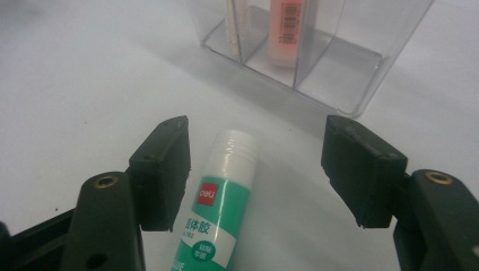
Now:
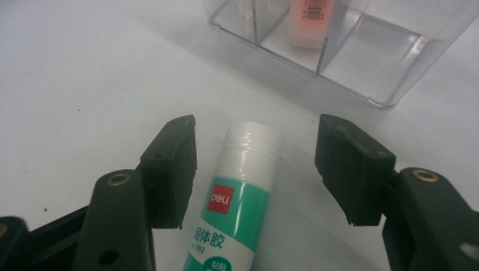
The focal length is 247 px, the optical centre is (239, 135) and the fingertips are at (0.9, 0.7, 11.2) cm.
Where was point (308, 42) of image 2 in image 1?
[285, 62]
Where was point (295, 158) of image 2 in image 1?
[274, 162]
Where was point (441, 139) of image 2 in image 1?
[397, 143]
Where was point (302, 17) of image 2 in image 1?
[278, 42]
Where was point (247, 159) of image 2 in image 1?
[230, 160]
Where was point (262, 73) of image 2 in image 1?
[247, 89]
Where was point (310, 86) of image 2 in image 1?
[287, 100]
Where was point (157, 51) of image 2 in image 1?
[155, 70]
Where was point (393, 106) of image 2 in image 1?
[359, 116]
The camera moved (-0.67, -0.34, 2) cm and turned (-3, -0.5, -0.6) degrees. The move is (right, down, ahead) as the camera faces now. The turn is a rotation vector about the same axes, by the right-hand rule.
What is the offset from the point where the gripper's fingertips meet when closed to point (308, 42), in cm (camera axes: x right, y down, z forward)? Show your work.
Match in image 1: (285, 62)
Lens distortion: small
Without the rotation = (285, 62) rotated by (3, 0.5, 0.6) degrees = (289, 48)
Shift in x = 289 - 308 = -19 px
Pixels from centre = 289 - 239 = 50 px
Depth = (focal length * move right - pixels from centre * move ahead) / shift = (247 * (-0.67) - 50 * 2) / (-19) = (-165.49 - 100) / (-19) = -265.49 / (-19) = 14.0 cm
Right of the camera = (x - centre x) * depth / focal length = (308 - 239) * 14.0 / 247 = 3.9 cm
Down from the camera = (y - centre y) * depth / focal length = (42 - 135) * 14.0 / 247 = -5.3 cm
Offset = (right, down, depth) - fingertips = (3.9, -5.3, 14.0) - (0.9, 0.7, 11.2) = (3.0, -6.0, 2.8) cm
Between the fingers? no
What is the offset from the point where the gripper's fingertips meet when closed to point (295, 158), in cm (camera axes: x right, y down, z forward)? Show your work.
Match in image 1: (274, 162)
Lens distortion: small
Without the rotation = (274, 162) rotated by (3, 0.5, 0.6) degrees = (276, 149)
Shift in x = 276 - 295 = -19 px
Pixels from centre = 276 - 239 = 37 px
Depth = (focal length * move right - pixels from centre * move ahead) / shift = (247 * (-0.67) - 37 * 2) / (-19) = (-165.49 - 74) / (-19) = -239.49 / (-19) = 12.6 cm
Right of the camera = (x - centre x) * depth / focal length = (295 - 239) * 12.6 / 247 = 2.9 cm
Down from the camera = (y - centre y) * depth / focal length = (158 - 135) * 12.6 / 247 = 1.2 cm
Offset = (right, down, depth) - fingertips = (2.9, 1.2, 12.6) - (0.9, 0.7, 11.2) = (2.0, 0.5, 1.4) cm
Between the fingers? maybe
